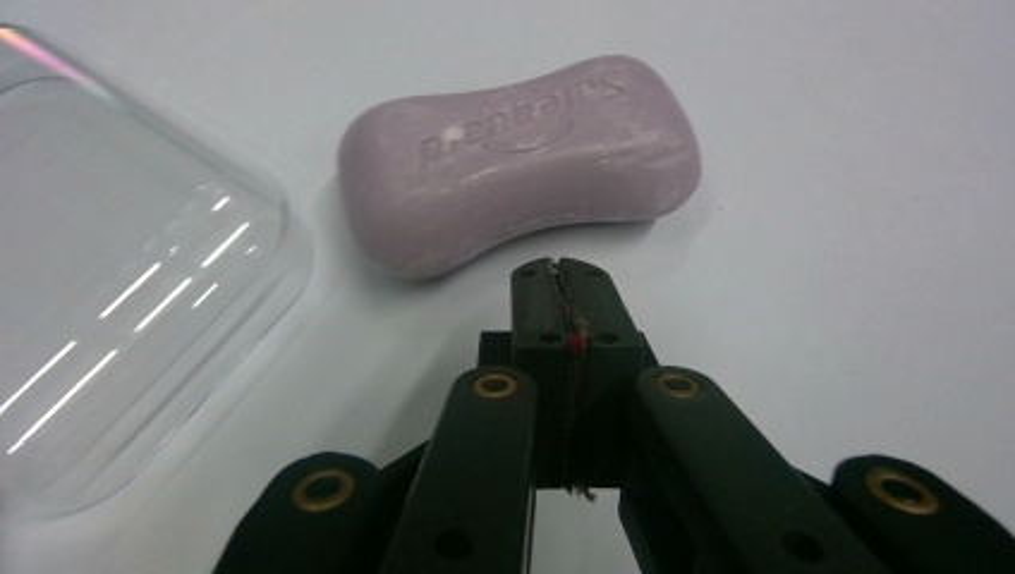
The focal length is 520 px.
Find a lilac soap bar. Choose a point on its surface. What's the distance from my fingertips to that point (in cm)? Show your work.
Where the fingertips would meet: pixel (554, 317), depth ≈ 11.2 cm
Lilac soap bar: pixel (475, 168), depth ≈ 11.9 cm
Ahead = object depth − fingertip depth = 11.9 − 11.2 = 0.7 cm
Right of the fingertips ≈ -1.8 cm
Down from the fingertips ≈ -3.4 cm
Total distance = √(ahead² + right² + down²) = √(0.7² + (-1.8)² + (-3.4)²) = 3.9 cm
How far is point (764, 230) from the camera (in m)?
0.148
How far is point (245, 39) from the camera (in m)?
0.182
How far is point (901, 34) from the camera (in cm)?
18.4
